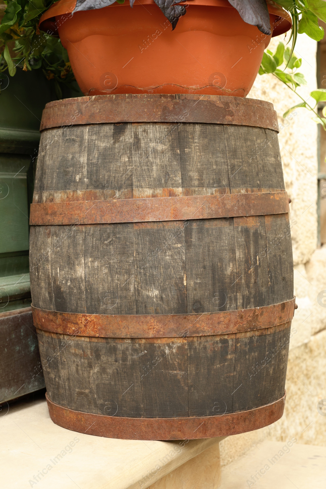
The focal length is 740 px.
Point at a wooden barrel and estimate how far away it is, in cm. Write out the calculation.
Position in the image: (162, 266)
Endpoints: (152, 97), (169, 437)
Span in the image = √((169 − 152)² + (437 − 97)²) = 340 px
Real span ≈ 51.1 cm
Distance from the camera = focal length × real span ÷ span in the image = 740 × 51.1 ÷ 340 = 111.2 cm
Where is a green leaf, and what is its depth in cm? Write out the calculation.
Position in the image: (9, 61)
Endpoints: (6, 45), (13, 75)
Span in the image = √((13 − 6)² + (75 − 45)²) = 31 px
Real span ≈ 5.0 cm
Distance from the camera = focal length × real span ÷ span in the image = 740 × 5.0 ÷ 31 = 119.4 cm
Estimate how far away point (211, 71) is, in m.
1.149
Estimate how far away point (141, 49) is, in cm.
112.5
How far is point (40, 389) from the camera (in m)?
1.362
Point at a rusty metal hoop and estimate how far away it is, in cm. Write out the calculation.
Position in the image: (163, 321)
Endpoints: (35, 325), (292, 318)
Span in the image = √((292 − 35)² + (325 − 318)²) = 257 px
Real span ≈ 38.2 cm
Distance from the camera = focal length × real span ÷ span in the image = 740 × 38.2 ÷ 257 = 110.0 cm
